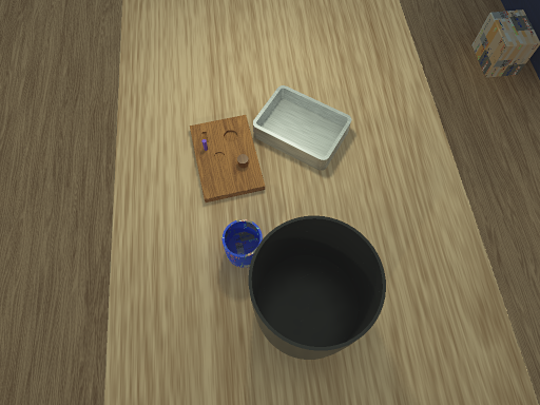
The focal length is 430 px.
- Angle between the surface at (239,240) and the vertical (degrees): 89°
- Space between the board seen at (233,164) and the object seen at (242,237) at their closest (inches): 2.9 in
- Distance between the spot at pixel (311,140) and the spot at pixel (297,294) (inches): 12.1 in
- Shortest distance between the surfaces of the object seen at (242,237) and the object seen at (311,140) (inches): 7.0 in
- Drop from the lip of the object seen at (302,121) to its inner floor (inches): 1.3 in
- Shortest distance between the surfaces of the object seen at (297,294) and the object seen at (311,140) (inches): 6.7 in
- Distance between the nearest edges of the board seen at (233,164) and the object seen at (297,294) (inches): 5.4 in
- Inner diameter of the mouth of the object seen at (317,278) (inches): 6.9 in
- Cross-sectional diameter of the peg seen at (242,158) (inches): 0.8 in
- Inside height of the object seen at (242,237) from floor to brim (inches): 2.0 in
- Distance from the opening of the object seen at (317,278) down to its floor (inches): 6.1 in
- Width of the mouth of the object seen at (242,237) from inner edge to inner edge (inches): 2.3 in
